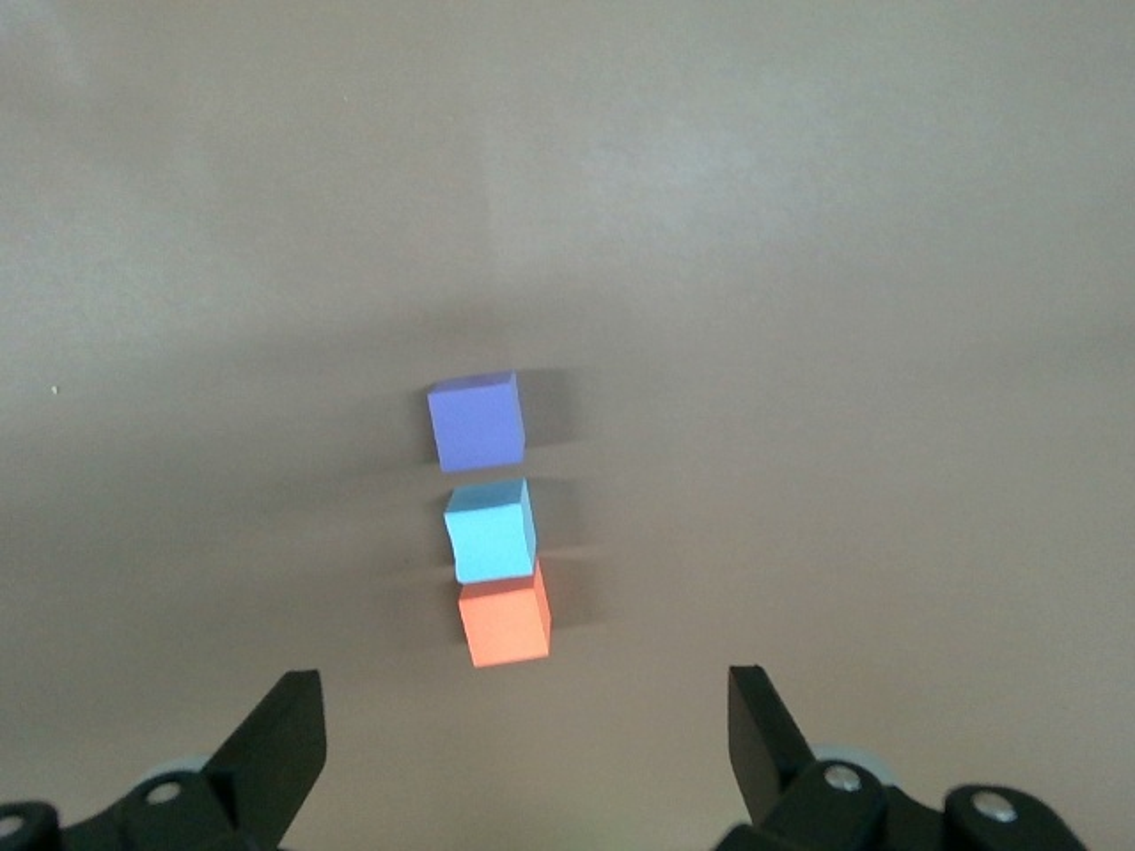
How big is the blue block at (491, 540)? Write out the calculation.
Actual span ≈ 7.6 cm
Endpoints: (484, 485), (497, 578)
Apparent span = sqrt((497 - 484)^2 + (578 - 485)^2) = 94 px
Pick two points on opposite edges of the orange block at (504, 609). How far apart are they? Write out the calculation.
Actual span ≈ 6.6 cm
Endpoints: (498, 580), (515, 659)
Apparent span = sqrt((515 - 498)^2 + (659 - 580)^2) = 81 px
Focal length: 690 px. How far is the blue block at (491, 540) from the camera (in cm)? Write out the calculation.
Distance = focal length * actual span / apparent span = 690 * 7.6 / 94 = 55.8 cm
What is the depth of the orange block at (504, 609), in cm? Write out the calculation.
Distance = focal length * actual span / apparent span = 690 * 6.6 / 81 = 56.2 cm
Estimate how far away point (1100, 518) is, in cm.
59.1
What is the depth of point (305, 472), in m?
0.581
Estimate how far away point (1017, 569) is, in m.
0.604
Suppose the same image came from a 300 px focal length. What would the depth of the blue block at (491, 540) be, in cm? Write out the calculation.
Distance = focal length * actual span / apparent span = 300 * 7.6 / 94 = 24.3 cm
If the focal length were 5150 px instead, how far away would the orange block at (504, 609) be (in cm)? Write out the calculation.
Distance = focal length * actual span / apparent span = 5150 * 6.6 / 81 = 419.6 cm
